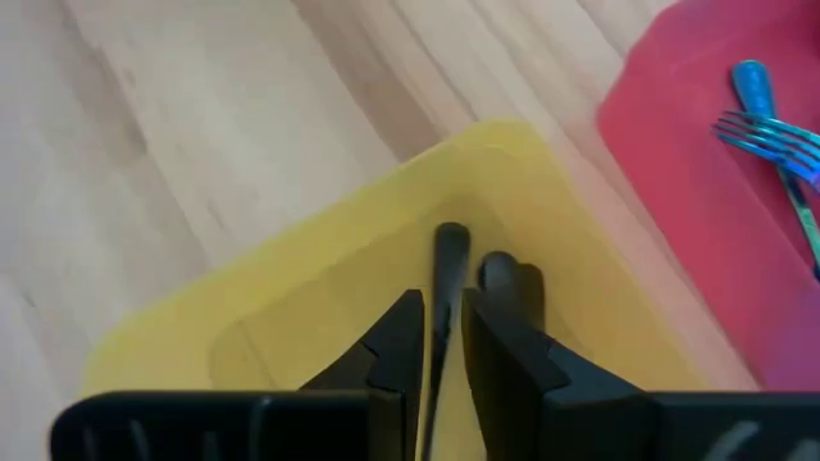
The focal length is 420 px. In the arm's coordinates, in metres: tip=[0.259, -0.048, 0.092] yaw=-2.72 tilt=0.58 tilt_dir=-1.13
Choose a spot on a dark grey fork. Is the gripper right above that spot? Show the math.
Dark grey fork: at (447, 261)
Spot straight below the gripper: (429, 313)
Offset right in the image ≈ 0.009 m
Offset up in the image ≈ 0.025 m
Image right, in the arm's axes = (cos(yaw), sin(yaw)) = (cos(-2.72), sin(-2.72)) = (-0.912, -0.409)
Image up, in the arm's axes = (-sin(yaw), cos(yaw)) = (0.409, -0.912)
Move = offset right × image right + offset up × image up = 0.009 × (-0.912, -0.409) + 0.025 × (0.409, -0.912) = (0.002, -0.026) m
Goal = tip + move = (0.259, -0.048) + (0.002, -0.026) = (0.261, -0.074) m
Distance to move = √(0.002² + (-0.026)²) = 0.026 m
Lined up (within 0.02 m)? 0.026 ≥ 0.02, so no
